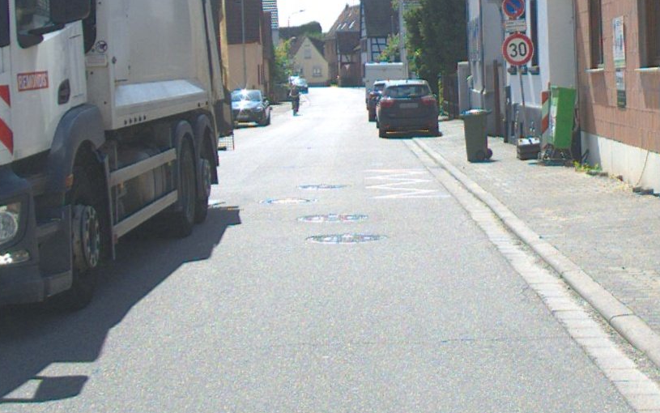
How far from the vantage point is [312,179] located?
21893 millimetres

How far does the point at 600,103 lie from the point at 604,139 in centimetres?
64

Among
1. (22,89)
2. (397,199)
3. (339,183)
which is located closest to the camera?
(22,89)

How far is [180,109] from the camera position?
1341cm

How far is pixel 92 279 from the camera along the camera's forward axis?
9671 mm

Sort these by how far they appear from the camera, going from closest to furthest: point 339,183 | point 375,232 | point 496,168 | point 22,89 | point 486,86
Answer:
point 22,89
point 375,232
point 339,183
point 496,168
point 486,86

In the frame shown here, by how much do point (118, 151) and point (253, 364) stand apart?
13.0 feet

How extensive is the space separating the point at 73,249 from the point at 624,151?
445 inches

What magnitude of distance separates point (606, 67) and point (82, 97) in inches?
474

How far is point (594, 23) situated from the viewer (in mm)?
21621

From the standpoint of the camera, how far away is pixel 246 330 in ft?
28.1

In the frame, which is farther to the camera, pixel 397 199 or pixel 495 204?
pixel 397 199

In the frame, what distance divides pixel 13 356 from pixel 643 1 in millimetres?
11378

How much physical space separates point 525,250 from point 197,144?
4203 millimetres

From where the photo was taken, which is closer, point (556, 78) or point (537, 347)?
point (537, 347)

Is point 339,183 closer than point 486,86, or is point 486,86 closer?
point 339,183

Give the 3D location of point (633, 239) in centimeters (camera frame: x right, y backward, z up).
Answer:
(283, -1209, -31)

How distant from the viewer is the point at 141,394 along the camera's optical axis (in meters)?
6.90

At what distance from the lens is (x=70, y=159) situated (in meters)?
9.52

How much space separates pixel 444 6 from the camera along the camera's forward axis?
168ft

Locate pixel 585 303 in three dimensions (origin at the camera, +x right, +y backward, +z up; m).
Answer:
(1.81, -9.23, -0.66)

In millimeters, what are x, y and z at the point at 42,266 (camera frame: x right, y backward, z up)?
(-1849, -8811, -356)

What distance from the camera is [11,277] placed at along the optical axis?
28.6 ft
